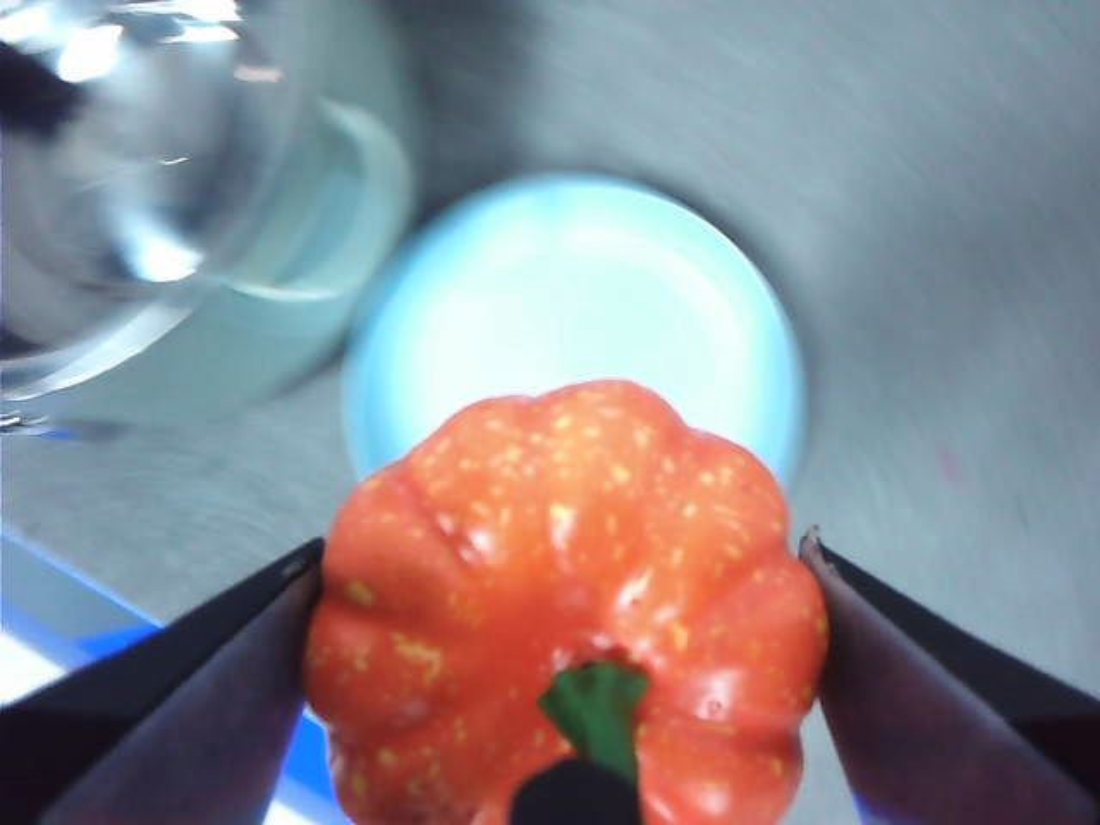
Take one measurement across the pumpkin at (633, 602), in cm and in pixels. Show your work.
Actual size ≈ 7.0 cm
Edge pixels: (320, 602), (822, 602)
Size in the image = 822 - 320 = 502 px
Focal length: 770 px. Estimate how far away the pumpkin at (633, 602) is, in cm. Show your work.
Depth = focal length × actual size / size in the image = 770 × 7.0 / 502 = 10.7 cm
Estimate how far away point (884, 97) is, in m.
0.358
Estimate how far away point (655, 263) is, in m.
0.362
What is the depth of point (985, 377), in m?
0.353
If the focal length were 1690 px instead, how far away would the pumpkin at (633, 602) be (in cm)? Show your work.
Depth = focal length × actual size / size in the image = 1690 × 7.0 / 502 = 23.6 cm
